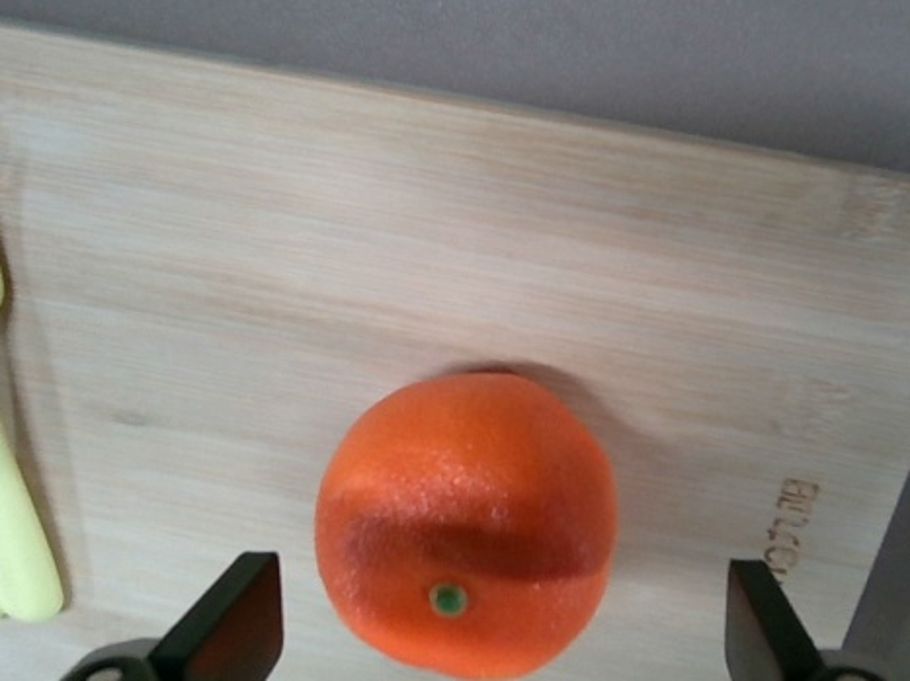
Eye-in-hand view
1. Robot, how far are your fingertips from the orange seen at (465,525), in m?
0.019 m.
